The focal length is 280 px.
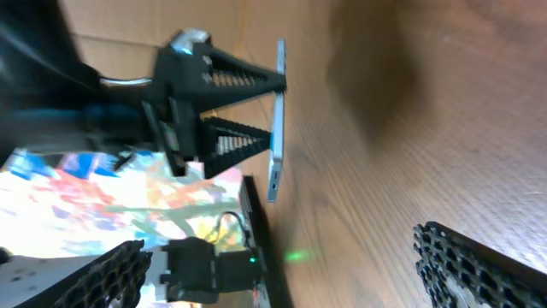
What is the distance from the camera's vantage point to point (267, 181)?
0.502 meters

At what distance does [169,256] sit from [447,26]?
41.7cm

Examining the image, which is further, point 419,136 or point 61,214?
point 61,214

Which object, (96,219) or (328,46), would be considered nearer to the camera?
(328,46)

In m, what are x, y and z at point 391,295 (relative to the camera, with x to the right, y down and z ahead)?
(0.091, 0.108, 0.208)

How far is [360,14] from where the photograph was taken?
0.842 feet

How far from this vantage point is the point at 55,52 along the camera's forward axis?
0.591 ft

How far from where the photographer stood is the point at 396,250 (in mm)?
205

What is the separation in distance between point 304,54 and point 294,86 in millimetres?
49

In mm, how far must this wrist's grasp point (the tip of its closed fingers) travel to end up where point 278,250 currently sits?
367

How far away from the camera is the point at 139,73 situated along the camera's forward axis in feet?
2.525

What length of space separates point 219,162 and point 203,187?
858 millimetres

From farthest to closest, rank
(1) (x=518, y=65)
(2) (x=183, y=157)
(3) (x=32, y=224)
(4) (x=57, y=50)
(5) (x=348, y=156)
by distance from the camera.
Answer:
(3) (x=32, y=224)
(5) (x=348, y=156)
(2) (x=183, y=157)
(4) (x=57, y=50)
(1) (x=518, y=65)

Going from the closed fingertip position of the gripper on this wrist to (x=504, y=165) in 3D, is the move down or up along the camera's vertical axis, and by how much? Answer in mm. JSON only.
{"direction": "up", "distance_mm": 28}

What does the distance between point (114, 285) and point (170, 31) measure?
2.531 feet

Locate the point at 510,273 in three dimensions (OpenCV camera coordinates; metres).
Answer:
(0.055, 0.027, 0.063)

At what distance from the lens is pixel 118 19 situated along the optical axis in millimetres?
685

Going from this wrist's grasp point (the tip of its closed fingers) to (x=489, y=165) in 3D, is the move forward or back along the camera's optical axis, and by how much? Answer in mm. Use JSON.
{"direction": "forward", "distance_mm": 51}

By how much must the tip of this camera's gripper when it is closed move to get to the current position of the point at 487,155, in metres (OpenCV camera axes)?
(0.116, -0.034, 0.052)

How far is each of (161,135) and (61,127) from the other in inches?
2.82

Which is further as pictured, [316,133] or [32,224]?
[32,224]

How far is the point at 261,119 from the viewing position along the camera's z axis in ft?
1.797

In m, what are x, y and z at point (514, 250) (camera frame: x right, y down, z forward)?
(0.119, 0.047, 0.134)

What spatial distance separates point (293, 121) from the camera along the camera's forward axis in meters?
0.398

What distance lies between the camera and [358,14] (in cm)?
25.9

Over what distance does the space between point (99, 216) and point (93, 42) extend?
0.667m

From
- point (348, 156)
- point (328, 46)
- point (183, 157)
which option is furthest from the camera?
point (328, 46)
